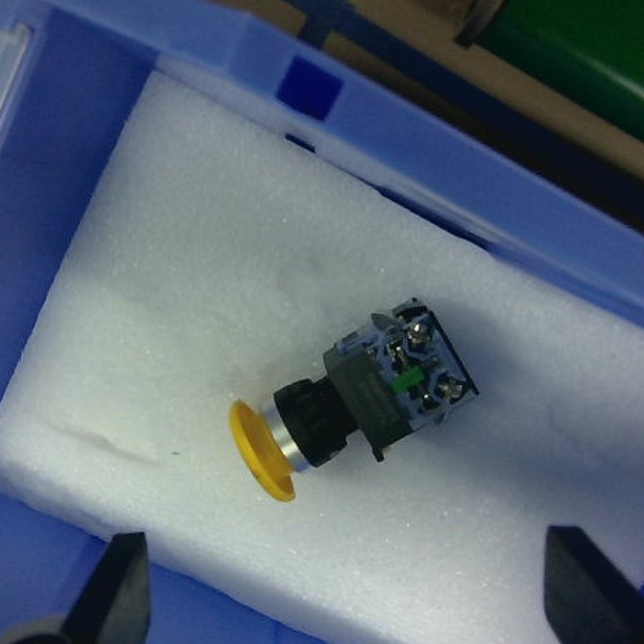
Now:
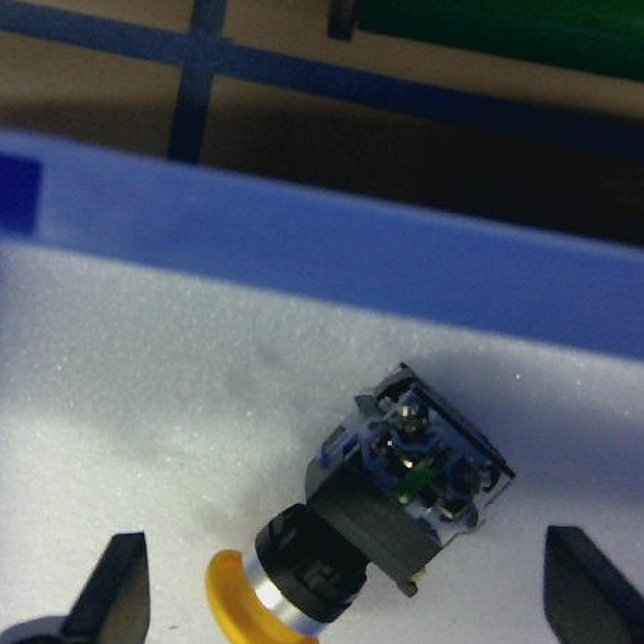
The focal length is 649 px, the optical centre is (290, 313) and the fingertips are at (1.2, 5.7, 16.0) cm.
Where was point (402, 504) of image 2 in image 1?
[395, 393]
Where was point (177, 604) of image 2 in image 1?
[183, 436]
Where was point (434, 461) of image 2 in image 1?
[425, 369]
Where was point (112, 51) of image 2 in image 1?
out of view
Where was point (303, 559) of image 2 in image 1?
[313, 413]
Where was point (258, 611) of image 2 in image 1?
[268, 442]
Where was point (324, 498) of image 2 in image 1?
[341, 373]
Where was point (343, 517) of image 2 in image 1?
[351, 391]
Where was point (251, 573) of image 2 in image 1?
[268, 415]
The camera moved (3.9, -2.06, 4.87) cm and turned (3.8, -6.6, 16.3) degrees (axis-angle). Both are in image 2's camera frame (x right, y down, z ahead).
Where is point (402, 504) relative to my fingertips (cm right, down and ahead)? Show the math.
Match in image 1: (395, 393)
Lens distortion: small
Corrected for the turn = (395, 393) rotated by (-3.8, 6.6, -16.3) degrees = (499, 395)
Disparity in y = 395 - 504 = -109 px
Pixels from centre = 395 - 313 = 82 px
Depth = (focal length * move down - pixels from centre * move ahead) / disparity = (649 * (-2.06) - 82 * 4.87) / (-109) = (-1336.94 - 399.34) / (-109) = -1736.28 / (-109) = 15.9 cm
Right of the camera = (x - centre x) * depth / focal length = (402 - 290) * 15.9 / 649 = 2.7 cm
Down from the camera = (y - centre y) * depth / focal length = (504 - 313) * 15.9 / 649 = 4.7 cm
From the fingertips = (right, down, depth) - fingertips = (2.7, 4.7, 15.9) - (1.2, 5.7, 16.0) = (1.5, -1.0, -0.1) cm
Between the fingers? yes
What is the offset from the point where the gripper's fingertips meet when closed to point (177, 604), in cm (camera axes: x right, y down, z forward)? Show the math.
Match in image 1: (183, 436)
Lens distortion: small
Corrected for the turn = (183, 436) rotated by (-3.8, 6.6, -16.3) degrees = (302, 494)
Disparity in x = 302 - 177 = 125 px
Pixels from centre = 302 - 290 = 12 px
Depth = (focal length * move right - pixels from centre * move ahead) / disparity = (649 * 3.9 - 12 * 4.87) / 125 = (2531.1 - 58.44) / 125 = 2472.66 / 125 = 19.8 cm
Right of the camera = (x - centre x) * depth / focal length = (177 - 290) * 19.8 / 649 = -3.4 cm
Down from the camera = (y - centre y) * depth / focal length = (604 - 313) * 19.8 / 649 = 8.9 cm
From the fingertips = (right, down, depth) - fingertips = (-3.4, 8.9, 19.8) - (1.2, 5.7, 16.0) = (-4.6, 3.2, 3.8) cm
Between the fingers? no
